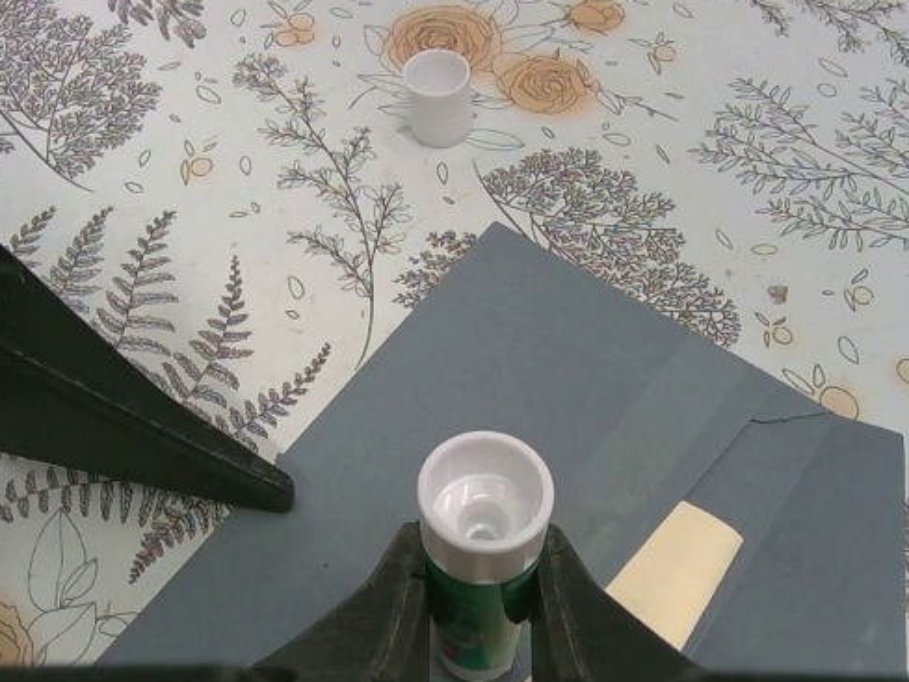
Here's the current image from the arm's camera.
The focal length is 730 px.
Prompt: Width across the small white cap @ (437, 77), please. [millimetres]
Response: 19 millimetres

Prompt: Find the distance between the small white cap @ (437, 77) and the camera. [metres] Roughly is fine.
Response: 0.22 metres

